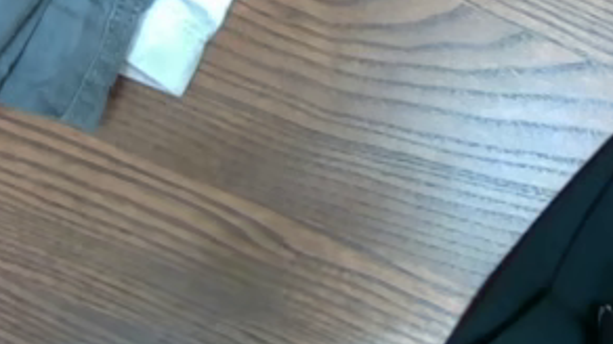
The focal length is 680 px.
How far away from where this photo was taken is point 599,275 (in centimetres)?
30.4

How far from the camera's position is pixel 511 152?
1.008 feet

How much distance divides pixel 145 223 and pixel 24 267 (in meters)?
0.056

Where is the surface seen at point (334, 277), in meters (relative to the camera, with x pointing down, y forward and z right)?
(0.048, 0.315, 0.014)

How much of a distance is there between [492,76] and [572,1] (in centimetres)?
5.2

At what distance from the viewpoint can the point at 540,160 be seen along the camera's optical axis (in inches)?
12.06

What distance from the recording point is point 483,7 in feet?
1.004

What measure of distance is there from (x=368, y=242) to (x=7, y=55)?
6.37 inches

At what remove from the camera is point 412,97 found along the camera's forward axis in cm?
31.0

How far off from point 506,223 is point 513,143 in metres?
0.037

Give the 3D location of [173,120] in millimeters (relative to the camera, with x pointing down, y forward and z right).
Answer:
(-23, 318, -58)

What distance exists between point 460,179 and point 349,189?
0.169ft

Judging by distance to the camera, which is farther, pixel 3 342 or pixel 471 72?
pixel 3 342

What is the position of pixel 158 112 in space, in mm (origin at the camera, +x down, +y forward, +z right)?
(-27, 318, -64)

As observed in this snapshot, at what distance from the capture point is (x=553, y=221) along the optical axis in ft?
1.004

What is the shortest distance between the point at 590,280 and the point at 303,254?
135 millimetres

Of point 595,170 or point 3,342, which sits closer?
point 595,170

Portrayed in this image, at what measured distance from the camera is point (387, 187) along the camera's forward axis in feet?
1.024

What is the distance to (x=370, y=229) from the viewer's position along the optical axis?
31.3cm

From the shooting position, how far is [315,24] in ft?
1.023
